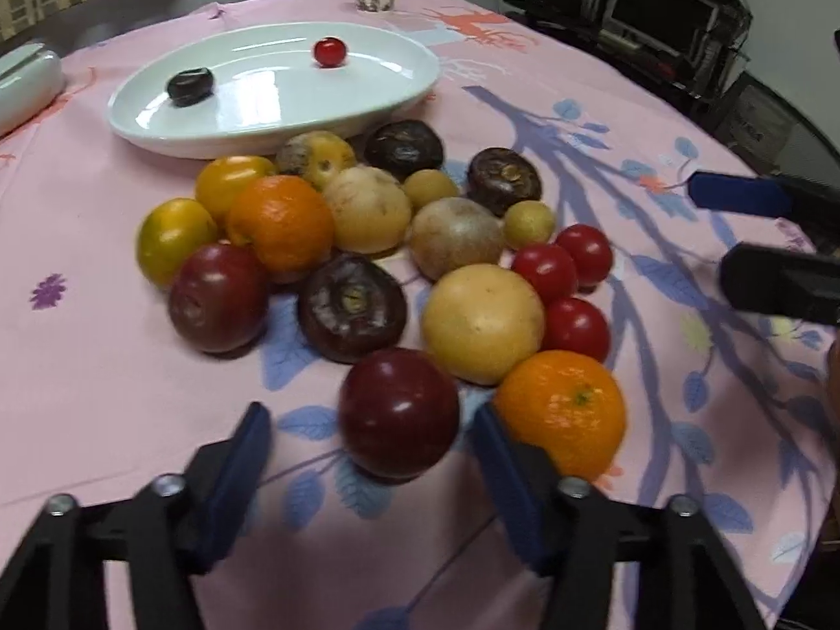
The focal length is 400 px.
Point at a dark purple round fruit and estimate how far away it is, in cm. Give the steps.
Position in the image: (397, 401)
Edge pixels: (339, 415), (459, 415)
Size in pixels = 459 - 339 = 120 px
Actual size ≈ 3.4 cm
Distance from the camera = focal length * actual size / size in pixels = 400 * 3.4 / 120 = 11.3 cm
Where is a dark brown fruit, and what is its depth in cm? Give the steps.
Position in the image: (350, 302)
Edge pixels: (303, 331), (398, 284)
Size in pixels = sqrt((398 - 303)^2 + (331 - 284)^2) = 106 px
Actual size ≈ 3.9 cm
Distance from the camera = focal length * actual size / size in pixels = 400 * 3.9 / 106 = 14.7 cm
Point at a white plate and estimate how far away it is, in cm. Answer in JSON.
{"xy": [274, 94], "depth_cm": 27.4}
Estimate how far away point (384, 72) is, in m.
0.301
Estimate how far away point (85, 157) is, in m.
0.233
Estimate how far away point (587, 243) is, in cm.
16.0
